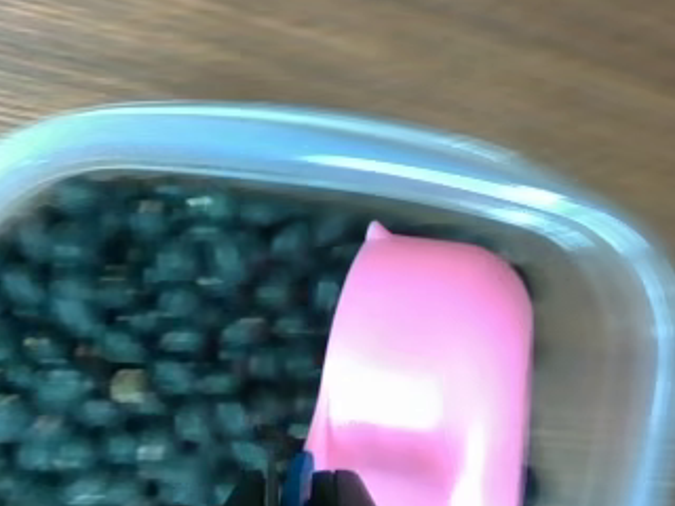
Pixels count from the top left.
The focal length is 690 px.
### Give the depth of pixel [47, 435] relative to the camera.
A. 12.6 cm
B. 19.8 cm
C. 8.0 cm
A

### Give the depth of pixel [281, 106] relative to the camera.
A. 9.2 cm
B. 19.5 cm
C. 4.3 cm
B

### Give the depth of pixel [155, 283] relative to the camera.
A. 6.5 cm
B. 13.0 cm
B

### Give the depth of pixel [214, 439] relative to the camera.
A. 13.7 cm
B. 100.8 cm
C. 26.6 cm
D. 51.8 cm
A

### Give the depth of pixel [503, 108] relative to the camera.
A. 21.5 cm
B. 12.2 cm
A

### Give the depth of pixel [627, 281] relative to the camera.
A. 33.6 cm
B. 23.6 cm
B

